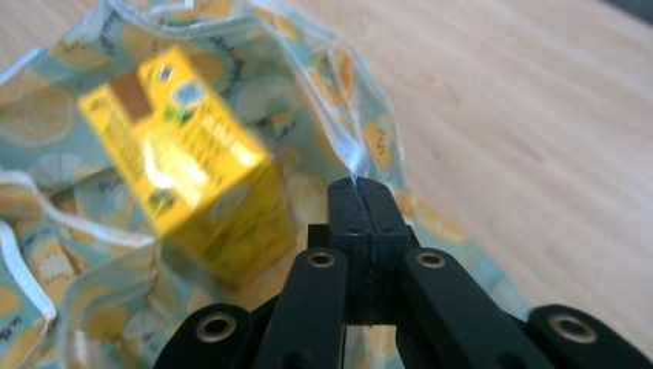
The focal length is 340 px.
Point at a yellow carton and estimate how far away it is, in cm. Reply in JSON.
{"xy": [197, 169], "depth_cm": 10.1}
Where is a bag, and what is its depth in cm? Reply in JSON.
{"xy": [66, 205], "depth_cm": 19.4}
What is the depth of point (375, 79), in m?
0.26
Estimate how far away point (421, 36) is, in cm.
27.7
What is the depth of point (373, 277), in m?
0.08
